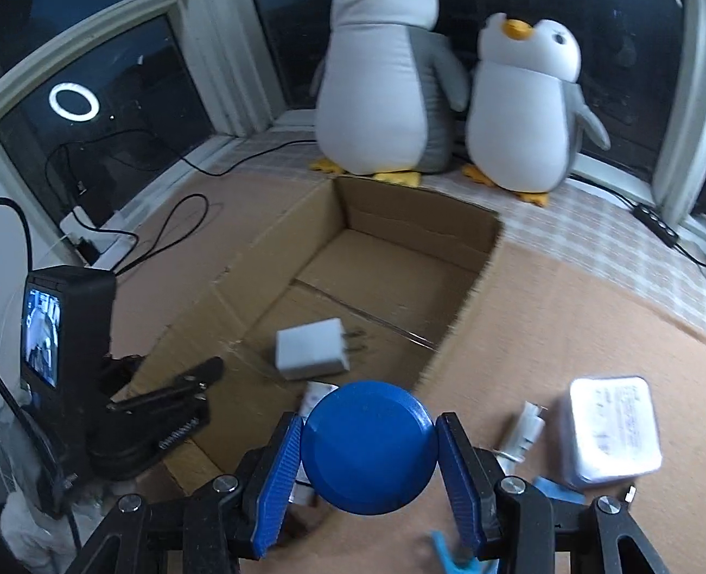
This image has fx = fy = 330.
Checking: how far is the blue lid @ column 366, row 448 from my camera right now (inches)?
4.1 in.

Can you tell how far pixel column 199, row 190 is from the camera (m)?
0.502 m.

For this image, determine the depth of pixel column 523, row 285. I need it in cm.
26.0 cm.

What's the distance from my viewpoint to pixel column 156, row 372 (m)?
0.216 m.

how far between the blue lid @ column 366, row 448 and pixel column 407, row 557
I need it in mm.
117 mm.

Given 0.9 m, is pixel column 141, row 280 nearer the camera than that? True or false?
True.

